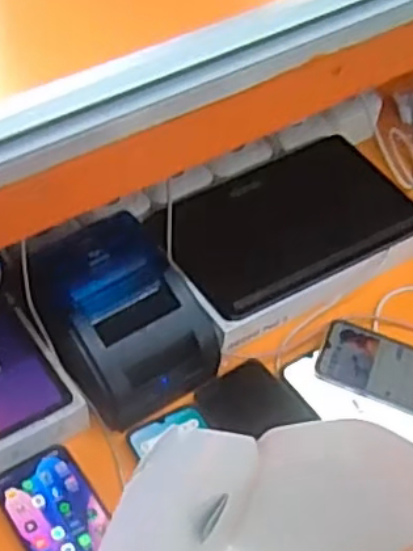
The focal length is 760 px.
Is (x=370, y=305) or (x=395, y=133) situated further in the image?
(x=395, y=133)

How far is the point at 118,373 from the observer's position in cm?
68.9

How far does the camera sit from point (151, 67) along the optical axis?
553mm

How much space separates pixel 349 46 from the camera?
25.01 inches

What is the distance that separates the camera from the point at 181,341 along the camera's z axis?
2.341ft

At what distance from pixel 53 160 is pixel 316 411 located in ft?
1.17

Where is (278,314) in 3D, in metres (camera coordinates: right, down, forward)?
(0.072, 0.041, 0.790)

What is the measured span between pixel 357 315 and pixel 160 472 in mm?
587

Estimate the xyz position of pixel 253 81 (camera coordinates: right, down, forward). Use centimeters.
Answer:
(3.3, -13.7, 59.3)

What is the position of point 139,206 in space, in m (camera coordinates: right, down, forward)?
(-0.074, -0.072, 0.855)

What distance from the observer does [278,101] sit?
614mm

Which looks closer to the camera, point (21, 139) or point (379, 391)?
point (21, 139)

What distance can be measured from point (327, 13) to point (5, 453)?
17.47 inches

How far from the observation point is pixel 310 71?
2.037 feet

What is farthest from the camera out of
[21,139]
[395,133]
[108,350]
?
[395,133]

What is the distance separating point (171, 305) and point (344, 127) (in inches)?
13.95

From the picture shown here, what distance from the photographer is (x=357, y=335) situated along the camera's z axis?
782 mm

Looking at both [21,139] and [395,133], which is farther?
[395,133]

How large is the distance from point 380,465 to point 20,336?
0.52 meters

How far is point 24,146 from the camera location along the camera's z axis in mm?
519

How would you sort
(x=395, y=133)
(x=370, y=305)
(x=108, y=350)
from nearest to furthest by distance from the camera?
(x=108, y=350), (x=370, y=305), (x=395, y=133)

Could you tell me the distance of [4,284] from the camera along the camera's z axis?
755 mm

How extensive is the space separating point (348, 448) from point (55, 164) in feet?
1.06
